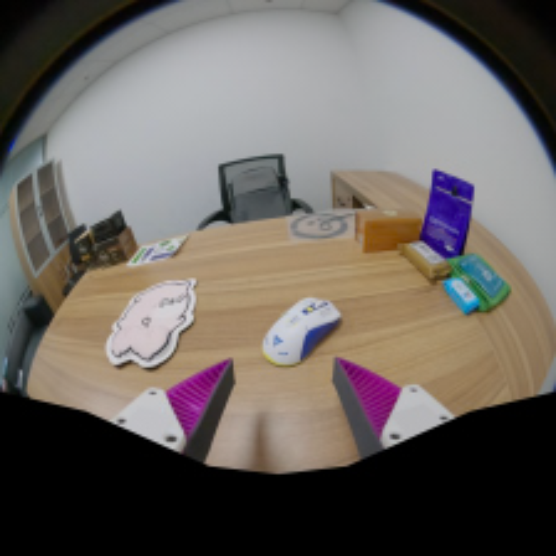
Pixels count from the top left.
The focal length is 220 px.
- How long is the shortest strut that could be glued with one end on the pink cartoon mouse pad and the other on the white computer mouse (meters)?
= 0.144
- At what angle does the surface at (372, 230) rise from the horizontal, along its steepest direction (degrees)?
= 85
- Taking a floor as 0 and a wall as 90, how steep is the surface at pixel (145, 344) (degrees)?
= 3
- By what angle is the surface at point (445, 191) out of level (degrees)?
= 79
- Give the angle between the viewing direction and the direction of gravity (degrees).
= 54
